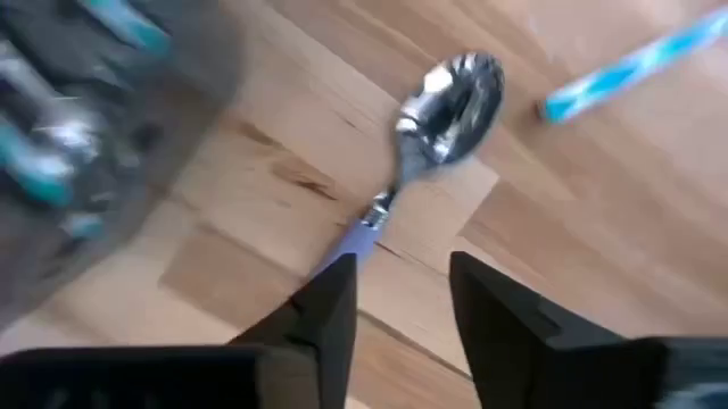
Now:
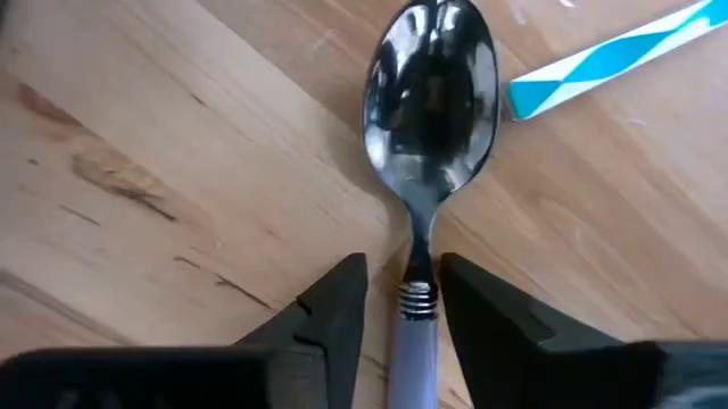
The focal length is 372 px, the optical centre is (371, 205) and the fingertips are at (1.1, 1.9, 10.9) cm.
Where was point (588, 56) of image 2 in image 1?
[596, 77]
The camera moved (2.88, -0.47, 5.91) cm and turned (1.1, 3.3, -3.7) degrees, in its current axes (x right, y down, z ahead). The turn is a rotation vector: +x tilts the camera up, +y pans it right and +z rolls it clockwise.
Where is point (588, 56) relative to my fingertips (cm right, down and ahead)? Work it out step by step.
Same point in image 1: (596, 77)
Lens distortion: small
Without the rotation = (596, 77) rotated by (-1.1, -3.3, 3.7) degrees = (574, 102)
Shift in y = 102 - 56 = 46 px
Pixels from centre = 102 - 205 = -103 px
Depth = (focal length · move down - pixels from centre · move ahead) / shift = (372 · (-0.47) - (-103) · 5.91) / 46 = (-174.84 - (-608.73)) / 46 = 433.89 / 46 = 9.4 cm
Right of the camera = (x - centre x) · depth / focal length = (588 - 371) · 9.4 / 372 = 5.5 cm
Down from the camera = (y - centre y) · depth / focal length = (56 - 205) · 9.4 / 372 = -3.8 cm
Offset = (right, down, depth) - fingertips = (5.5, -3.8, 9.4) - (1.1, 1.9, 10.9) = (4.4, -5.7, -1.5) cm
Between the fingers? no
